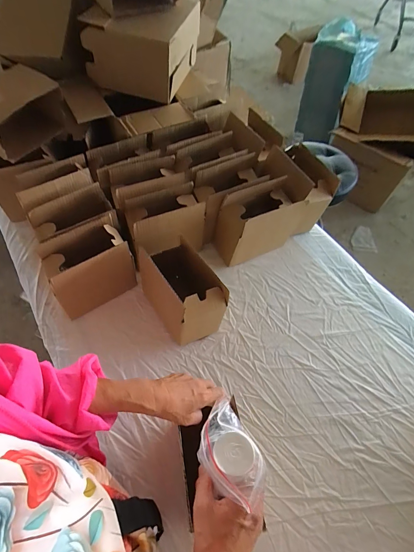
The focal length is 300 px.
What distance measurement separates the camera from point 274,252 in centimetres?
84.6

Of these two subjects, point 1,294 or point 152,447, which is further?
point 1,294

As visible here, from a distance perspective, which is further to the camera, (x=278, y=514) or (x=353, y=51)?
(x=353, y=51)

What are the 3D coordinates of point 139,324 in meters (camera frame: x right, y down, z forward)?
(-0.161, 0.117, 0.675)

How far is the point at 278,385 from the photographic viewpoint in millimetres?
620

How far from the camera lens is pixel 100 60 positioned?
31.40 inches

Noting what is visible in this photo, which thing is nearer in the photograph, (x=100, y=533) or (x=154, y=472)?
(x=100, y=533)

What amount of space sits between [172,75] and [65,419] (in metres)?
0.839

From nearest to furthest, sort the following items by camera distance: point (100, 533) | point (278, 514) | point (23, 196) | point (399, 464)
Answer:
1. point (100, 533)
2. point (278, 514)
3. point (399, 464)
4. point (23, 196)

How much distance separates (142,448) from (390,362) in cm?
56.4

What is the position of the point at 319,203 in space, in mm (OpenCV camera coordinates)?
(280, -176, 820)

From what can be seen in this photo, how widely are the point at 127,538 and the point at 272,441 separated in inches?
13.79

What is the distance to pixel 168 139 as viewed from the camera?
849 mm

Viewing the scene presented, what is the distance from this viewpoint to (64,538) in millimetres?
189

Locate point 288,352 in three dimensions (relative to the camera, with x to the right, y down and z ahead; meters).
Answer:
(0.175, 0.174, 0.665)

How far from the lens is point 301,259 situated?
83.9cm

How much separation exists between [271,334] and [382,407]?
0.256 meters

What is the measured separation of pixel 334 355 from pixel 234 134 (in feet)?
2.045

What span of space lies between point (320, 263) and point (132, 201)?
515 millimetres

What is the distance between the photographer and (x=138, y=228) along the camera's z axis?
0.634m

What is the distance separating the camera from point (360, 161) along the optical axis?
187.7 centimetres

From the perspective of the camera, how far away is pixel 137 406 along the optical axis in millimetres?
355

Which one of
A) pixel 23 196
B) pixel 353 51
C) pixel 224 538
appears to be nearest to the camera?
pixel 224 538
